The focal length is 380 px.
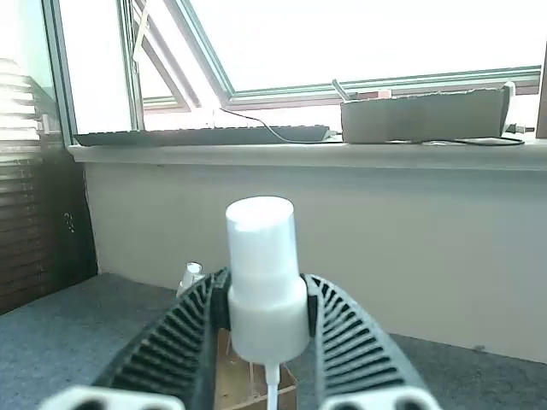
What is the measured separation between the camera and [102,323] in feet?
2.008

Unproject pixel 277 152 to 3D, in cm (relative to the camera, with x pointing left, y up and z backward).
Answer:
(0.8, 7.3, -52.5)

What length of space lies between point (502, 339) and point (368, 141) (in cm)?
29.6

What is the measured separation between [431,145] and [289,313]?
1.209ft

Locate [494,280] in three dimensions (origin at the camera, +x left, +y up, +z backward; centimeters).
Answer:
(-25.5, -9.1, -46.7)

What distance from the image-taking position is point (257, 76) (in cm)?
103.3

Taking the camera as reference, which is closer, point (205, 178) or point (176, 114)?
point (205, 178)

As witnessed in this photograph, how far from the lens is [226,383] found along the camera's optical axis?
1.489ft

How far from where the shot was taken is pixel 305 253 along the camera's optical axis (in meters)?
0.577

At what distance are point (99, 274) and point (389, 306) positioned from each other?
59.5 centimetres

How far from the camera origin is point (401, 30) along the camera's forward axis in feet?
2.676

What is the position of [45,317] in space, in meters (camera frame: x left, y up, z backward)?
(0.394, -0.186, -0.641)

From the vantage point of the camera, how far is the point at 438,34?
791 millimetres

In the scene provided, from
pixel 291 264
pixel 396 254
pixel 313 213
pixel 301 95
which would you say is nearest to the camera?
pixel 291 264

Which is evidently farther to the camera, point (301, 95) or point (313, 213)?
point (301, 95)

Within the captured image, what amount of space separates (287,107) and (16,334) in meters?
0.746

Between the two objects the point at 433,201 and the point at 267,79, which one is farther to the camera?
the point at 267,79

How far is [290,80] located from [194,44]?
0.890 ft

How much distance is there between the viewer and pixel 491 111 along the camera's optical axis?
1.262 feet

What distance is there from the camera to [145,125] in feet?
3.009

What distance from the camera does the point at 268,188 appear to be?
0.581m

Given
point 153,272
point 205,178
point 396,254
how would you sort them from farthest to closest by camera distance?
point 153,272 > point 205,178 > point 396,254

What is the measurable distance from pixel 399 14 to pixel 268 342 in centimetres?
85.0
